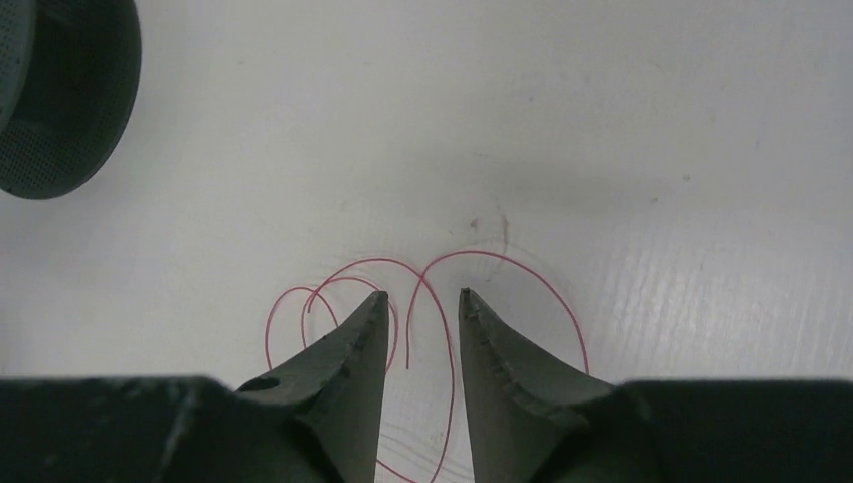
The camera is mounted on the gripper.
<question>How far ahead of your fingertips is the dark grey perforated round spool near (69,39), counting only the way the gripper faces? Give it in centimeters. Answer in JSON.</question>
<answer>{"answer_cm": 19.5}</answer>
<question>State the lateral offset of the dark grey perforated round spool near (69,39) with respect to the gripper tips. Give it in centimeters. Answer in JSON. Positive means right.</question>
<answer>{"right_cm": -22.7}</answer>
